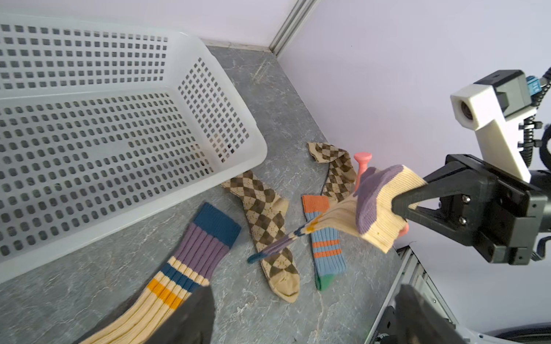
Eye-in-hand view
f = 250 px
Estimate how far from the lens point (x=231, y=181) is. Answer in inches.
It's about 18.6 in away.
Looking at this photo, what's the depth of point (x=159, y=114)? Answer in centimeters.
Somewhere near 45.0 cm.
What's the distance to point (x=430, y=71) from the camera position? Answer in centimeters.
Looks like 55.3 cm.
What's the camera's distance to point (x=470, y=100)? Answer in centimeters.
Its depth is about 17.0 cm.
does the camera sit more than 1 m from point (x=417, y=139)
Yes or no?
No.
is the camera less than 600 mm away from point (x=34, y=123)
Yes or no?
Yes.
